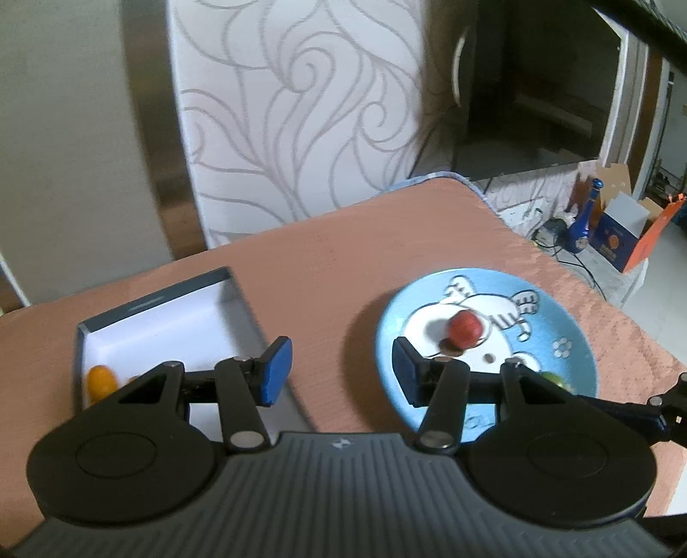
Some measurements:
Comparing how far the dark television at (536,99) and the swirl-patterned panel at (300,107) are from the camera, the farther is the dark television.
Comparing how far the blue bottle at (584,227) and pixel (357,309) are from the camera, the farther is the blue bottle at (584,227).
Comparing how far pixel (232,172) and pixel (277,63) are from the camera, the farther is pixel (232,172).
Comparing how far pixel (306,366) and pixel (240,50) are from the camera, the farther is pixel (240,50).
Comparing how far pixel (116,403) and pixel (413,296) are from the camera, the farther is pixel (413,296).
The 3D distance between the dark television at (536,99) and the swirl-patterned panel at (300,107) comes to 0.540 meters.
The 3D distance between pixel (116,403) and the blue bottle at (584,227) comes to 1.336 meters.
